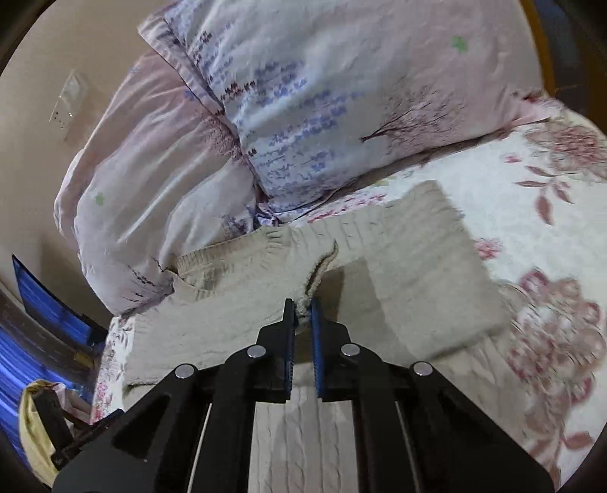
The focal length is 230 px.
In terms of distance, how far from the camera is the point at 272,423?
0.148m

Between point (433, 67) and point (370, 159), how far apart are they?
142 millimetres

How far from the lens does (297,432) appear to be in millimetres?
135

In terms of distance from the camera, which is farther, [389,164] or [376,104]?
[389,164]

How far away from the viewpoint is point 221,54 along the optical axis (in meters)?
0.196

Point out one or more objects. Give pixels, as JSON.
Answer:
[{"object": "beige cable-knit sweater", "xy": [417, 266]}]

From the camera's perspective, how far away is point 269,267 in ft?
0.902

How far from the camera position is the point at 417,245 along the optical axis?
0.167 metres

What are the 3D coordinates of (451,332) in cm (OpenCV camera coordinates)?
(9.1, 5.3, 11.6)

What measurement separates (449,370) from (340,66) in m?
0.278

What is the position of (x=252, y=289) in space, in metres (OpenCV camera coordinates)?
(-0.059, 0.050, 0.262)

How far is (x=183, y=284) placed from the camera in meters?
0.321

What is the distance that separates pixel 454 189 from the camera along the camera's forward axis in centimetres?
20.7

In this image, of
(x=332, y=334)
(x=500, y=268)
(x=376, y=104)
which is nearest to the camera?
(x=332, y=334)

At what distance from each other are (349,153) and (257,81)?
5.41 inches

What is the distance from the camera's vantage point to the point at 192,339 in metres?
0.249

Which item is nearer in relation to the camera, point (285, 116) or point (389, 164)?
point (285, 116)

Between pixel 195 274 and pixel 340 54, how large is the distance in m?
0.336
